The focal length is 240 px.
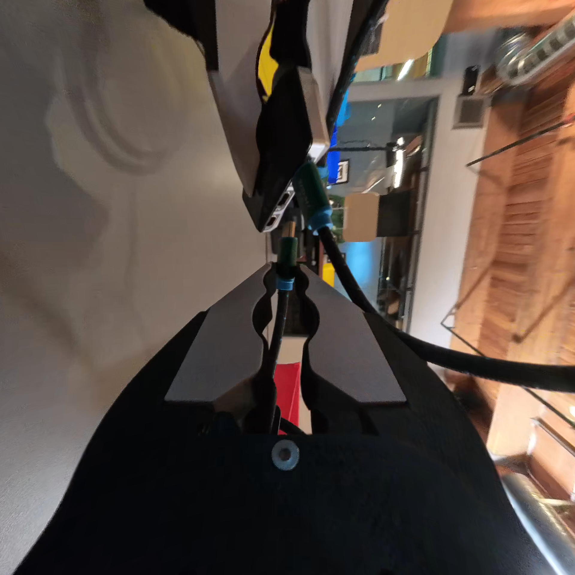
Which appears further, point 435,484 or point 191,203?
point 191,203

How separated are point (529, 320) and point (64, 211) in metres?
3.692

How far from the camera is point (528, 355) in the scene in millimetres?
2677

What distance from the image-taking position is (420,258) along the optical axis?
3.849m

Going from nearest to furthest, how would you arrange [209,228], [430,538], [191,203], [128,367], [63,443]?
[430,538], [63,443], [128,367], [191,203], [209,228]

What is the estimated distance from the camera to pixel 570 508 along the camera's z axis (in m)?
2.429

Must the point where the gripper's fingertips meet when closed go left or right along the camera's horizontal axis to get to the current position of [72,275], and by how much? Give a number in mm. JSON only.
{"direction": "left", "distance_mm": 118}

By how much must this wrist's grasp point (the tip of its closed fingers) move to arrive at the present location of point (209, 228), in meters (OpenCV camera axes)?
(-0.096, -0.059, 0.144)

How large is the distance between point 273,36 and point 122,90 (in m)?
0.105

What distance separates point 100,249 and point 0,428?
9.6 centimetres

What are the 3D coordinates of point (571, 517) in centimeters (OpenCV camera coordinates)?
(284.9, 230.8, 242.2)

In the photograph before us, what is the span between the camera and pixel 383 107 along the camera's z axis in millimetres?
3501

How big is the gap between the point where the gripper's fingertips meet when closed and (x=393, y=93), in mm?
4467

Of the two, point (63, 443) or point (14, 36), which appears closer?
point (14, 36)

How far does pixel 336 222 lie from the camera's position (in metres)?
2.184

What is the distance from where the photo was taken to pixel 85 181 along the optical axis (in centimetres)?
13.8

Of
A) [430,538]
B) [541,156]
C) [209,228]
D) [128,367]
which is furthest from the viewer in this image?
[541,156]

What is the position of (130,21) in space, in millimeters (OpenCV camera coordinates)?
(-108, -183, 166)

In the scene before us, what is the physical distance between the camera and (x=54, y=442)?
0.414 ft

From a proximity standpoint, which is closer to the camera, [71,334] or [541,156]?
[71,334]

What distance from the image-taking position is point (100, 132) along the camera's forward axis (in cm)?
14.6

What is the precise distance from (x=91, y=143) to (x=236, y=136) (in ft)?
0.286

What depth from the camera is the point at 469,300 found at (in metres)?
3.792

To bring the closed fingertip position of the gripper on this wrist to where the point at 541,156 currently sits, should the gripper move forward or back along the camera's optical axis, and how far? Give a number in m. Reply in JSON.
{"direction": "forward", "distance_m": 2.736}

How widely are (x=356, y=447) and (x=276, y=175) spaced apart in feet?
0.422

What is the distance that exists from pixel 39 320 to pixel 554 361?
4030mm

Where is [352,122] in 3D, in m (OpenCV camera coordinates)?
(0.972, -2.476, 3.617)
